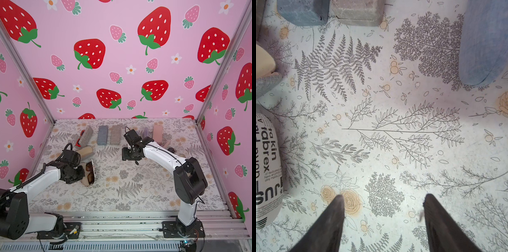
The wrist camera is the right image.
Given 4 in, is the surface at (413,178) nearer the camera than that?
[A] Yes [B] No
B
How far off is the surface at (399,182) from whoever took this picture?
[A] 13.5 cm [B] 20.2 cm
B
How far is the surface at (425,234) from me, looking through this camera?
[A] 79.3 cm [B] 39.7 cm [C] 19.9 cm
C
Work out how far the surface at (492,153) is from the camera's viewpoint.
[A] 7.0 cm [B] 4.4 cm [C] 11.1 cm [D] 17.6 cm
D
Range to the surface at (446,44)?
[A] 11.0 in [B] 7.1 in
B
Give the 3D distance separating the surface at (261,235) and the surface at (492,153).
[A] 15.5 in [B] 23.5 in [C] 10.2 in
A
